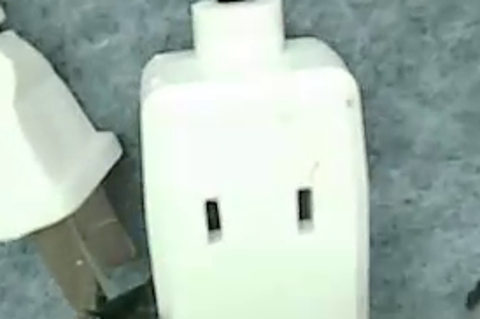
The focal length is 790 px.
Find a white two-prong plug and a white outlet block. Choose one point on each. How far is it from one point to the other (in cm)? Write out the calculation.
White two-prong plug: at (27, 139), depth ≈ 9.9 cm
White outlet block: at (256, 211), depth ≈ 10.4 cm
Offset in the image plane ≈ 3.1 cm
Depth offset = 10.4 − 9.9 = 0.5 cm
Straight-line distance = √(offset in the image plane² + depth offset²) = √(3.1² + 0.5²) = 3.1 cm
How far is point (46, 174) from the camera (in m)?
0.099
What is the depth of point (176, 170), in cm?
10.2
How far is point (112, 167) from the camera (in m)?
0.121
